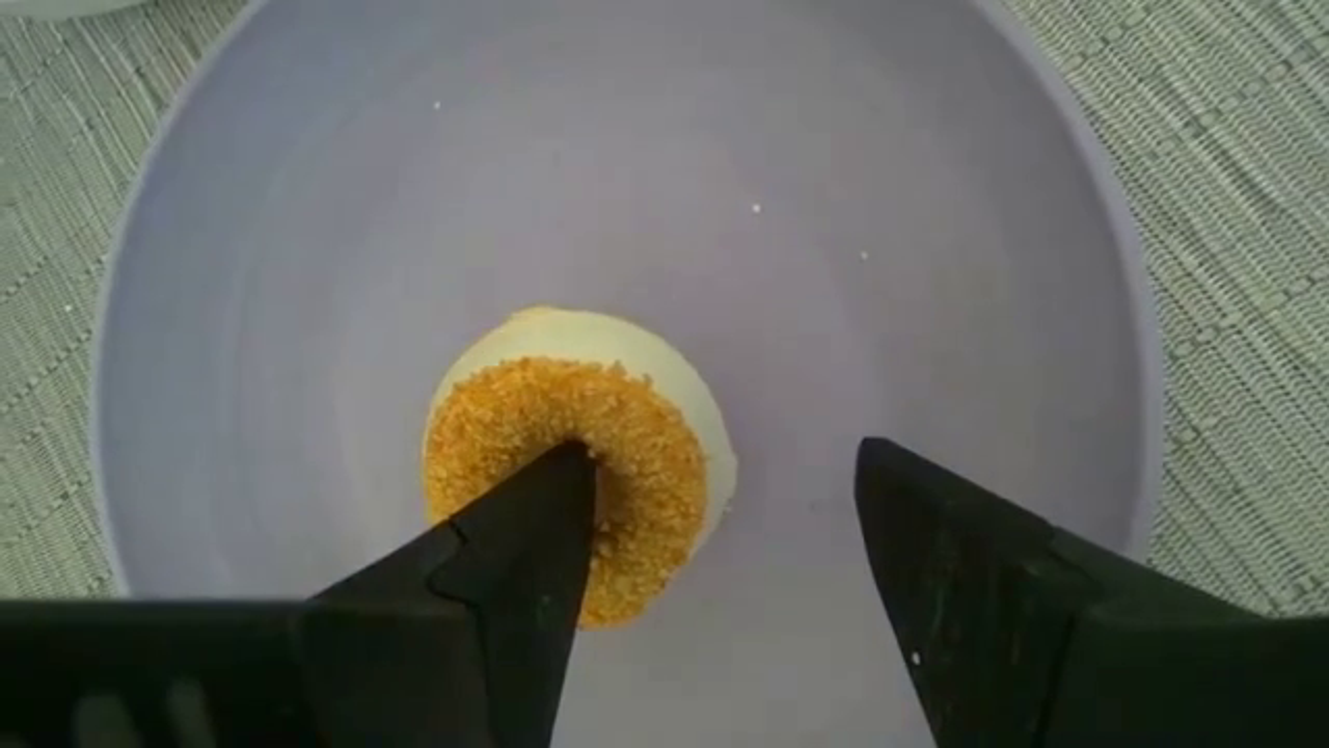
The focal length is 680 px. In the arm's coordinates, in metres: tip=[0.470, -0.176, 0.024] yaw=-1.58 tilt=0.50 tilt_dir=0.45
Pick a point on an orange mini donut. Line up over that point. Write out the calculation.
Orange mini donut: pixel (648, 462)
Spot straight below the gripper: (728, 489)
Gap right in the picture ≈ -0.010 m
Gap up in the picture ≈ 0.004 m
Picture right, in the arm's axes = (cos(yaw), sin(yaw)) = (cos(-1.58), sin(-1.58)) = (-0.009, -1.000)
Picture up, in the arm's axes = (-sin(yaw), cos(yaw)) = (1.000, -0.009)
Move = gap right × picture right + gap up × picture up = -0.010 × (-0.009, -1.000) + 0.004 × (1.000, -0.009) = (0.004, 0.010) m
Target = tip + move = (0.470, -0.176) + (0.004, 0.010) = (0.474, -0.166) m
Distance to move = √(0.004² + 0.010²) = 0.011 m
Already lined up (within 0.02 m)? 0.011 < 0.02, so yes
